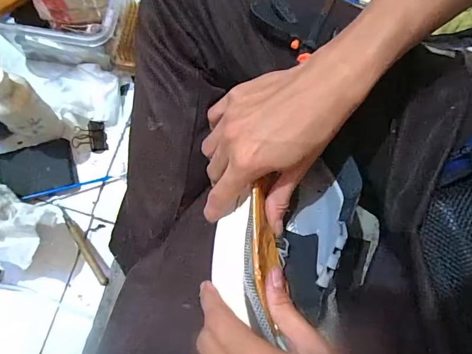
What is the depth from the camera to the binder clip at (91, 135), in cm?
49.8
